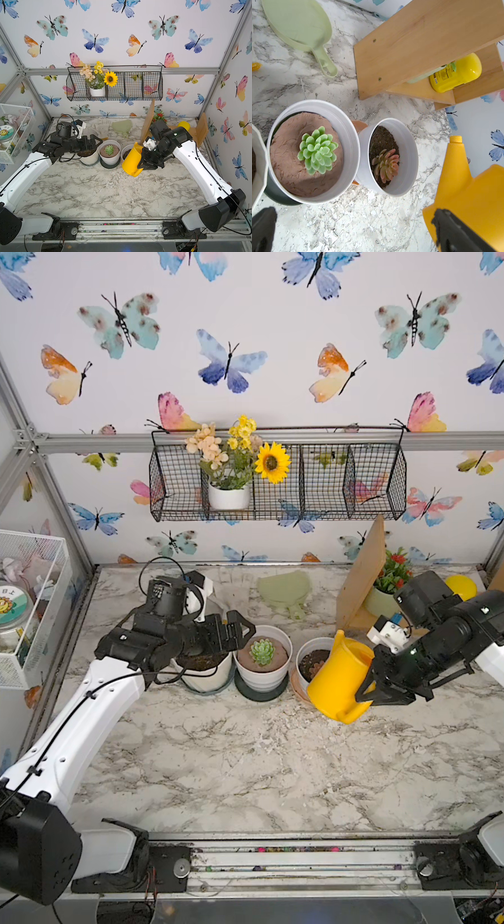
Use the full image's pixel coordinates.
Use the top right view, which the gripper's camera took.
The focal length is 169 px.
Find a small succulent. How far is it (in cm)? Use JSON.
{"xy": [385, 164], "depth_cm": 30.7}
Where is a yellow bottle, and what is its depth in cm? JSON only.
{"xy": [458, 72], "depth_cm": 46.1}
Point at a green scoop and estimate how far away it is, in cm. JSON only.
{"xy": [298, 22], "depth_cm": 38.4}
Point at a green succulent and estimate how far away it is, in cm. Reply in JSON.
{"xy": [317, 150], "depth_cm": 23.0}
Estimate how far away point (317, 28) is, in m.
0.409
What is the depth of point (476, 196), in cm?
20.2
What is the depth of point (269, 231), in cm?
9.4
